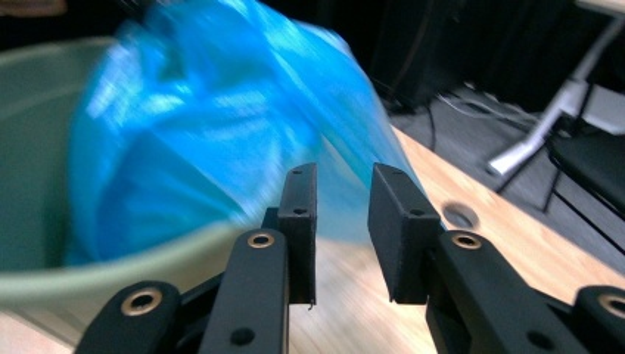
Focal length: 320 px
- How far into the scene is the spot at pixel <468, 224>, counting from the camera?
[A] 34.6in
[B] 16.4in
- B
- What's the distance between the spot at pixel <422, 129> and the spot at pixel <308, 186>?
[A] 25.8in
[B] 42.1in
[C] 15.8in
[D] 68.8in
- D
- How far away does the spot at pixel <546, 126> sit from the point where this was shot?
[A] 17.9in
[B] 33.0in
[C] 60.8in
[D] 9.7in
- C
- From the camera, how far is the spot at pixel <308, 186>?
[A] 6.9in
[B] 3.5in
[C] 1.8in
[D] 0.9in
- B
